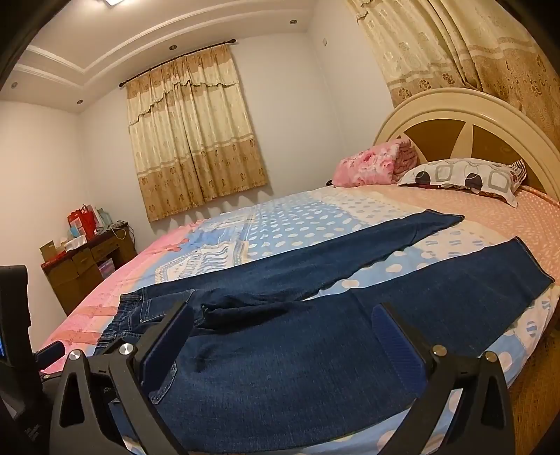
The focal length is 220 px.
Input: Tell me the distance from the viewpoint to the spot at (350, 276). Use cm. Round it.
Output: about 37 centimeters
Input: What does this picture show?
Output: A robot or hand-held gripper is over a bed in a bedroom, with a pair of dark blue trousers spread out on the patterned bedding.
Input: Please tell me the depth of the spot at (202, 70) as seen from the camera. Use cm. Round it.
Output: about 182 centimeters
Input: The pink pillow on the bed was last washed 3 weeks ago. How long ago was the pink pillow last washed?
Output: 3 weeks ago
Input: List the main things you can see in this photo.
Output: Bed, jeans, pillows, curtains, small cabinet, gripper
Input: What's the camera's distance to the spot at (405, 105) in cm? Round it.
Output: about 109 centimeters
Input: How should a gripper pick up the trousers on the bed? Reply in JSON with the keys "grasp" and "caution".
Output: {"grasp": "pinch the waistband and lift slowly", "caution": "avoid catching the bedding underneath"}
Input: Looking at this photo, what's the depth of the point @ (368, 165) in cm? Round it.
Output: about 121 centimeters
